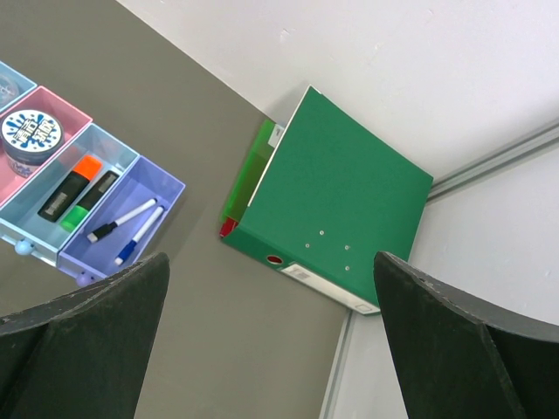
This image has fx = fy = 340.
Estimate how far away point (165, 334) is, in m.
0.471
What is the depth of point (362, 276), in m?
0.580
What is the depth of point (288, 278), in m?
0.606
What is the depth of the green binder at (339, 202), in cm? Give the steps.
True size ≈ 34.4 cm
Edges: (249, 155), (412, 241)
Size in the image = sqrt((412 - 249)^2 + (241 - 155)^2) = 184 px
Distance from the camera = focal length * true size / size in the image = 340 * 34.4 / 184 = 63.6 cm
